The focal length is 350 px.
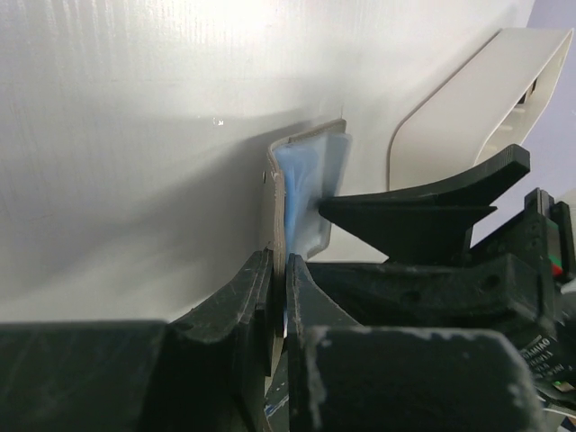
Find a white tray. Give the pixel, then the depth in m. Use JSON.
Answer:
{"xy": [481, 121], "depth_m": 0.304}

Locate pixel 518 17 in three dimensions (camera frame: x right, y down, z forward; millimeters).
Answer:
(340, -301, 515)

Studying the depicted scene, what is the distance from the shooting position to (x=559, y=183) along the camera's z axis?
2.128 feet

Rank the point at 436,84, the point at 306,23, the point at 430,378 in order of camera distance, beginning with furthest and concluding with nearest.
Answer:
1. the point at 436,84
2. the point at 306,23
3. the point at 430,378

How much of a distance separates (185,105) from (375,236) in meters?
0.143

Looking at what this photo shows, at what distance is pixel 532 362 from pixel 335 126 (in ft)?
0.538

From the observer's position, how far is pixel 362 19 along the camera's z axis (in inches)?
9.33

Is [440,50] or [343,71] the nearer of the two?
[343,71]

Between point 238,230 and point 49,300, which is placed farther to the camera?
point 238,230

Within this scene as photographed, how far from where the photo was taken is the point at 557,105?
0.616m

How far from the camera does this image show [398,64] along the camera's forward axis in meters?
0.295

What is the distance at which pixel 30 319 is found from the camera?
0.142 meters

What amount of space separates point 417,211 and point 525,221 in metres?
0.059

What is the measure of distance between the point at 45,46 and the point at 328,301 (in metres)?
0.123

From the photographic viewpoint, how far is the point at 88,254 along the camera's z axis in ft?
0.496

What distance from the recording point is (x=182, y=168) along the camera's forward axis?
17.2 cm

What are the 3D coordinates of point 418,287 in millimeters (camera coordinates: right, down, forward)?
(55, 29, 151)

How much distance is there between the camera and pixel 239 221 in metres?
0.217
